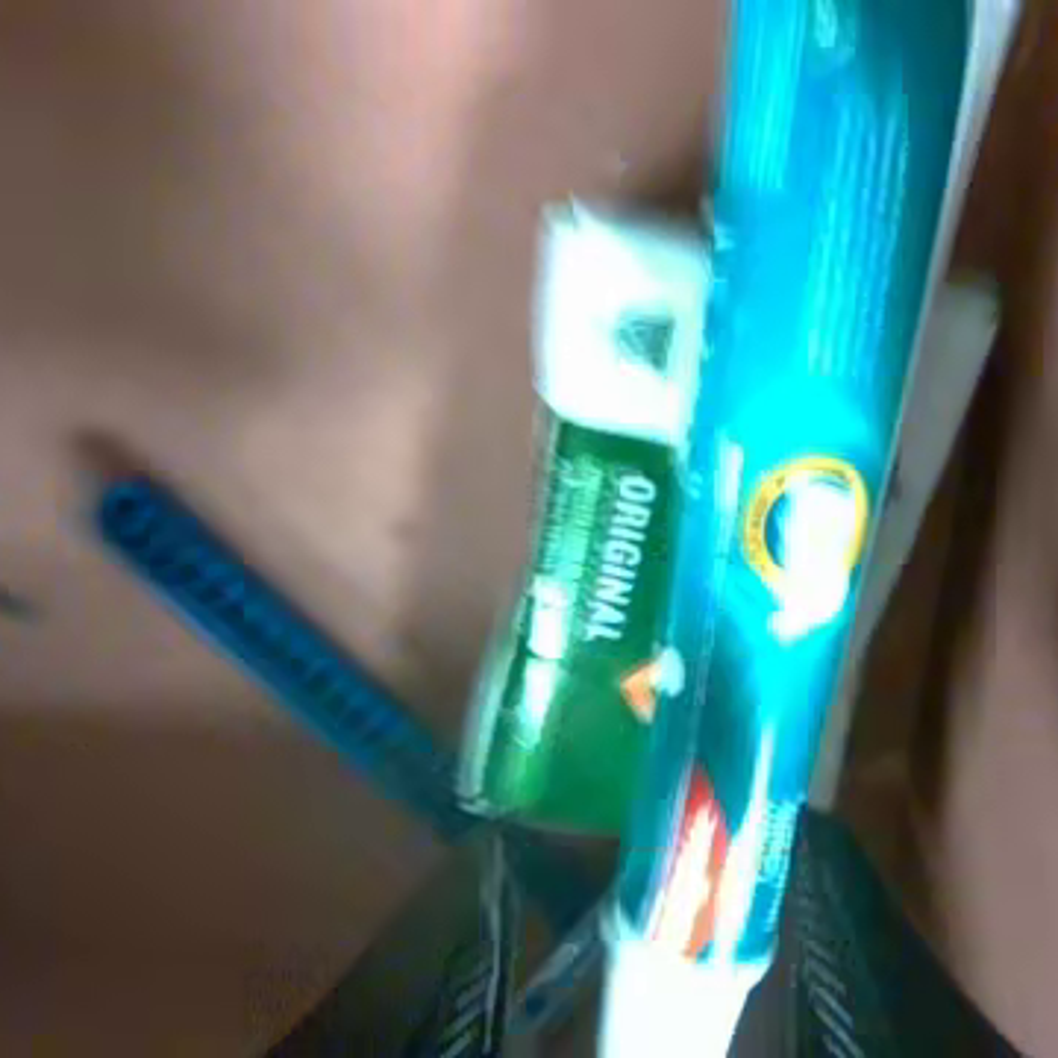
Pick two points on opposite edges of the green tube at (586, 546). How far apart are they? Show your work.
Actual span ~ 8.7 cm
Edge pixels: (542, 828), (639, 221)
Span in the image = sqrt((639 - 542)**2 + (828 - 221)**2) = 615 px
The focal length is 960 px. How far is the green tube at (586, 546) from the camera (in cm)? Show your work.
Distance from the camera = focal length * actual span / span in the image = 960 * 8.7 / 615 = 13.6 cm
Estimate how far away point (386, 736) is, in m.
0.164
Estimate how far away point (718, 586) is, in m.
0.102
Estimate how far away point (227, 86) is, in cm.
13.6
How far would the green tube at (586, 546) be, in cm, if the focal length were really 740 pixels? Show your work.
Distance from the camera = focal length * actual span / span in the image = 740 * 8.7 / 615 = 10.5 cm
